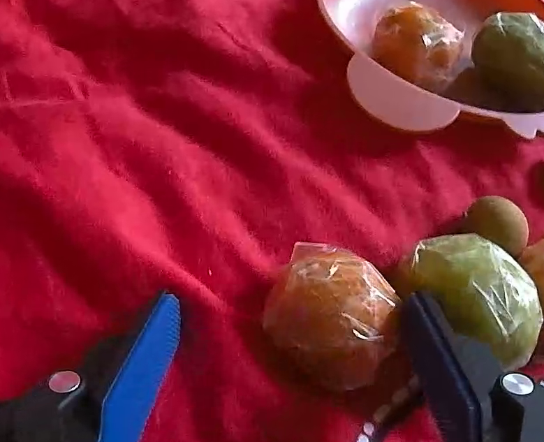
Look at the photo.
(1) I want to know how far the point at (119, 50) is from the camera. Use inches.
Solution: 7.2 inches
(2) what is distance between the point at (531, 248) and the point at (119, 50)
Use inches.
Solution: 7.6 inches
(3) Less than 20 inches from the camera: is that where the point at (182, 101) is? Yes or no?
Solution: Yes
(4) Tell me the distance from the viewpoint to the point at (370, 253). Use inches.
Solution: 5.5 inches
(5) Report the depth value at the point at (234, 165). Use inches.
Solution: 5.9 inches
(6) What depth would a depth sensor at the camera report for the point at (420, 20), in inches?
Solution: 6.4 inches
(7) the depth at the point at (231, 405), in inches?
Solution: 4.3 inches
